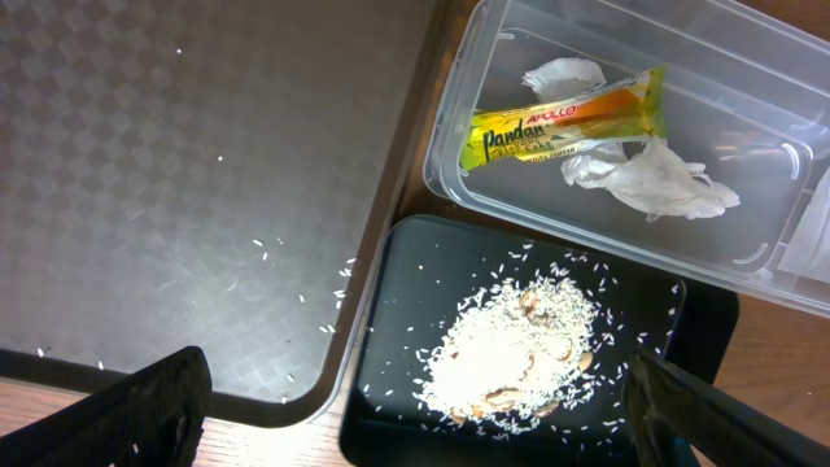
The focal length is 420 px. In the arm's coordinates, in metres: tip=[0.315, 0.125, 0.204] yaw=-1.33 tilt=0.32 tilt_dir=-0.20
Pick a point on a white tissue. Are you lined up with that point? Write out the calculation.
White tissue: at (806, 260)
Spot straight below the gripper: (371, 239)
Gap right in the image ≈ 0.329 m
Gap up in the image ≈ -0.017 m
Image right, in the arm's axes = (cos(yaw), sin(yaw)) = (cos(-1.33), sin(-1.33)) = (0.238, -0.971)
Image up, in the arm's axes = (-sin(yaw), cos(yaw)) = (0.971, 0.238)
Move = gap right × image right + gap up × image up = 0.329 × (0.238, -0.971) + (-0.017) × (0.971, 0.238) = (0.062, -0.324) m
Goal = tip + move = (0.315, 0.125) + (0.062, -0.324) = (0.377, -0.199) m
Length of the move = √(0.062² + (-0.324)²) = 0.330 m
Lined up (within 0.02 m)? 0.330 ≥ 0.02, so no
